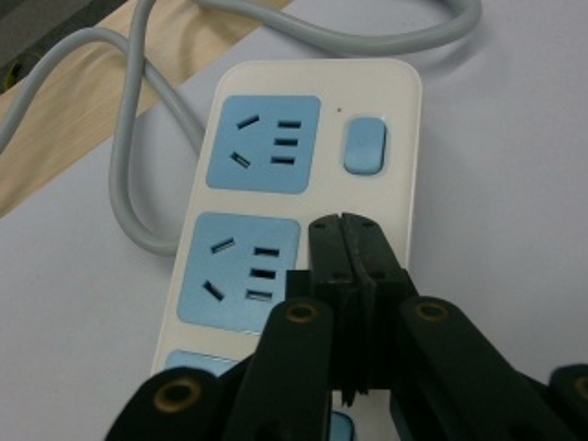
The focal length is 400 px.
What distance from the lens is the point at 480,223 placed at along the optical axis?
135mm

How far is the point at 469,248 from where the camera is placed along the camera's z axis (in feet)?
0.437

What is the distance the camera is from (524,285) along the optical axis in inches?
4.95

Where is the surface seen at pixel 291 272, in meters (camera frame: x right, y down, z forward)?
(-0.001, 0.012, 0.090)

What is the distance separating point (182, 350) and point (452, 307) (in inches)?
3.12

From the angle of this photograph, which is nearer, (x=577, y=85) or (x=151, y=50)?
(x=577, y=85)

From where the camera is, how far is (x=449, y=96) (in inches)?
5.92

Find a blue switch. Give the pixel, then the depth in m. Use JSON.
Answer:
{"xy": [366, 146], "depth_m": 0.119}

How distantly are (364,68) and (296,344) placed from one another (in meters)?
0.098

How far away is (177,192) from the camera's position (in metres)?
0.167

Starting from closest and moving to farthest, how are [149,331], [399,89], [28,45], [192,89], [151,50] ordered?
[399,89], [149,331], [192,89], [151,50], [28,45]

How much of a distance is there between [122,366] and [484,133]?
0.160 m

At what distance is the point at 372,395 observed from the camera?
8.4 centimetres

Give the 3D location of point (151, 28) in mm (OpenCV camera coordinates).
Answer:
(-81, -110, 229)

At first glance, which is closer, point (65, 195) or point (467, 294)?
point (467, 294)

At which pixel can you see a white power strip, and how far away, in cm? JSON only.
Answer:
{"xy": [305, 184], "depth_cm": 12.1}

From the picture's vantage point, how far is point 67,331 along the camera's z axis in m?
0.162

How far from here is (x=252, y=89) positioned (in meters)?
0.137

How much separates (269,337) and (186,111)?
13.3 centimetres
